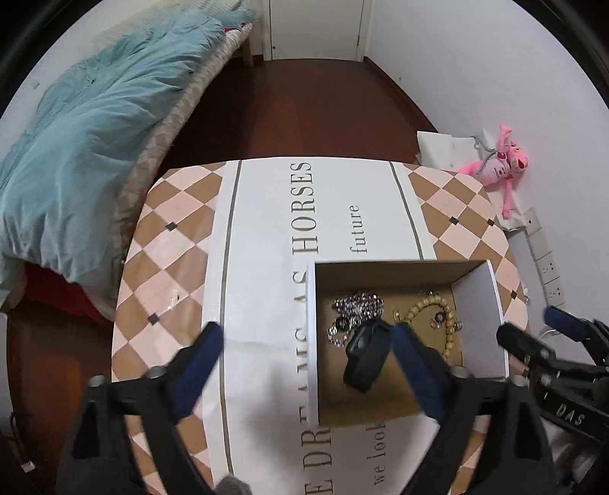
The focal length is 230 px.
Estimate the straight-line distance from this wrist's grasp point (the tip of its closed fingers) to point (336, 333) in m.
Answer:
0.100

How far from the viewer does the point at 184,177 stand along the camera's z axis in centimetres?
30.1

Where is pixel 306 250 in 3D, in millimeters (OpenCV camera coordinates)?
(0, -9, 257)

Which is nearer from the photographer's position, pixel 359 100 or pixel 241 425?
pixel 241 425

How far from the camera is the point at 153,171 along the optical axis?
0.378 meters

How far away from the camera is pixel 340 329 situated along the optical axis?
21.9 centimetres

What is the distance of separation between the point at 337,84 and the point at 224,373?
1799 millimetres

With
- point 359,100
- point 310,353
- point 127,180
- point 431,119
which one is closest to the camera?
point 310,353

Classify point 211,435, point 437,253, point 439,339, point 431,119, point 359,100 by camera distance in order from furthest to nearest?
point 359,100 > point 431,119 > point 437,253 > point 439,339 > point 211,435

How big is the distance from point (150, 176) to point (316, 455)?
51.9cm

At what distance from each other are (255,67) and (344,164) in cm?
199.0

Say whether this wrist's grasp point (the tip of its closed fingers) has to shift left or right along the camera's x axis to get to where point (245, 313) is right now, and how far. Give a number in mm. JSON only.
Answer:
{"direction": "left", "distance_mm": 61}

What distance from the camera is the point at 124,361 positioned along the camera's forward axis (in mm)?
190

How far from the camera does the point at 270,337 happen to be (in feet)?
0.709

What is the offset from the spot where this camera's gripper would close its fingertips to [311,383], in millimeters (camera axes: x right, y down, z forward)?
(4, 47, 7)

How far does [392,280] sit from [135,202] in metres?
0.430

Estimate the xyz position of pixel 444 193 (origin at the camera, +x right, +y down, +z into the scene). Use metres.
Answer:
(0.212, -0.101, 0.305)

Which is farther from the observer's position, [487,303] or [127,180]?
[127,180]

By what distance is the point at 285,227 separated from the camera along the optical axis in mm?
268

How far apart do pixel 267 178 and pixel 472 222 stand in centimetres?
30.8

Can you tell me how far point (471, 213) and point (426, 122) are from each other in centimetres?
114.7

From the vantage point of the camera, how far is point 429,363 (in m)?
0.074

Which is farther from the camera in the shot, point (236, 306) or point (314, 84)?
point (314, 84)

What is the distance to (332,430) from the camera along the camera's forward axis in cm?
17.9

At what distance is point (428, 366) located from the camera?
0.074m

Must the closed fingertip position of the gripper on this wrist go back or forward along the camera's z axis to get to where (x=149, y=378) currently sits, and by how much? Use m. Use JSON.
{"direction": "back", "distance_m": 0.068}

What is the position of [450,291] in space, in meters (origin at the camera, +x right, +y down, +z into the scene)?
(0.170, 0.038, 0.236)
